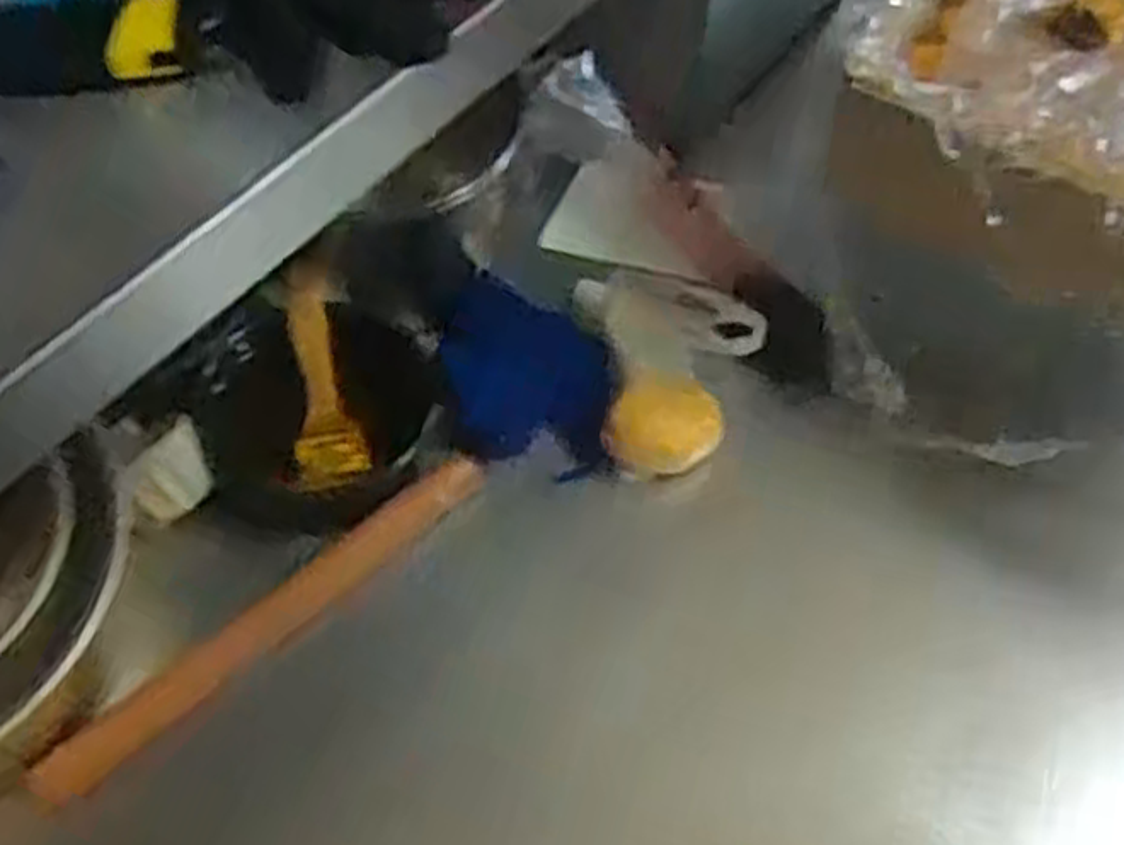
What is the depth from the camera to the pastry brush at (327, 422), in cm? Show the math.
Edge pixels: (320, 282), (327, 490)
Real span across the line of sight ≈ 12.3 cm
Span in pixels = sqrt((327 - 320)^2 + (490 - 282)^2) = 208 px
Focal length ≈ 1200 px
Distance = focal length * real span / span in pixels = 1200 * 12.3 / 208 = 71.0 cm
